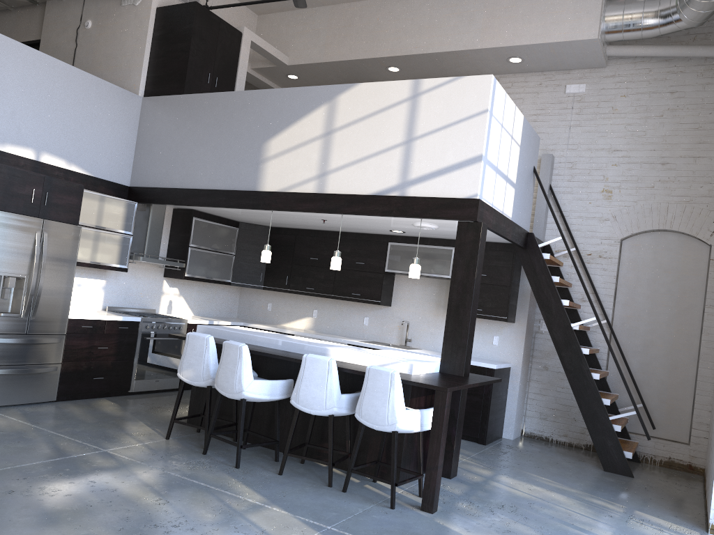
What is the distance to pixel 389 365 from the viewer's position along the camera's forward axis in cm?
495

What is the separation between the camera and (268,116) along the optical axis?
652 cm

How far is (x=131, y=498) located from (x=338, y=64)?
654 centimetres

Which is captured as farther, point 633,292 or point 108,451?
point 633,292

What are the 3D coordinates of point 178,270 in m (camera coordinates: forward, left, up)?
(7.94, 2.29, 0.08)

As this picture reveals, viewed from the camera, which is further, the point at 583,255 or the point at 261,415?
the point at 583,255

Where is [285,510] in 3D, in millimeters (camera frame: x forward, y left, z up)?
(3960, 458, -1495)

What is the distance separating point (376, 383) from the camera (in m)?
4.39

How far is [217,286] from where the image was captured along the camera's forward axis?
9.00 meters

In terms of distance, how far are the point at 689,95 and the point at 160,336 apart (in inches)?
264

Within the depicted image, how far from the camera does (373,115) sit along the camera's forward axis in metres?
5.91

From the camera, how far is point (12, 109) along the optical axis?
6125 millimetres

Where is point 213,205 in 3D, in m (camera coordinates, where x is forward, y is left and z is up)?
(6.74, 1.56, 0.78)

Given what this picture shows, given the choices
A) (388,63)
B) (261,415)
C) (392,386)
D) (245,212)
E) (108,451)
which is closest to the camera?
(392,386)

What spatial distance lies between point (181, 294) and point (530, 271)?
180 inches

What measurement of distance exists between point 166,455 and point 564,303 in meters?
4.29

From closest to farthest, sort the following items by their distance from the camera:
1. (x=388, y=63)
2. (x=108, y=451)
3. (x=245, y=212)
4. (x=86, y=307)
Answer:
(x=108, y=451) → (x=86, y=307) → (x=245, y=212) → (x=388, y=63)

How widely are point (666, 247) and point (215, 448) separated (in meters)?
5.43

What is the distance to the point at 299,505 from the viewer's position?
13.4ft

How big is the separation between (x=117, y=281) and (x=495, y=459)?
479 centimetres

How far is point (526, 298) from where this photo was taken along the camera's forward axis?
7.36 m

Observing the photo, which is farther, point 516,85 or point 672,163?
point 516,85

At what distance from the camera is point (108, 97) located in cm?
707
